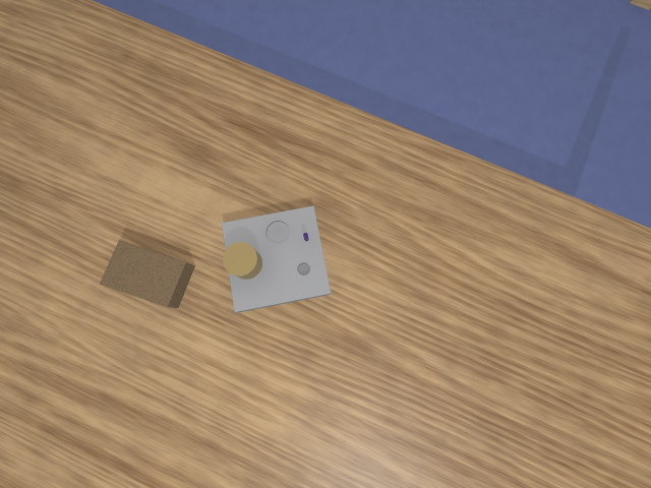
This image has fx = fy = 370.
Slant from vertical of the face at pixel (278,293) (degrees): 90°
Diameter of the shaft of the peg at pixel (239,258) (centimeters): 4.8 cm
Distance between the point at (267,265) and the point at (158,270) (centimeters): 16.2 cm
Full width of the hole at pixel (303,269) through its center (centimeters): 2.0 cm
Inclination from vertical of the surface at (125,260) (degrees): 90°
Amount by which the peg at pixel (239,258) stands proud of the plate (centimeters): 4.8 cm
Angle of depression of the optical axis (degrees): 79°
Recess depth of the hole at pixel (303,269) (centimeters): 1.0 cm
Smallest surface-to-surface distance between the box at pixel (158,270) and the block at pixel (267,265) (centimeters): 5.9 cm
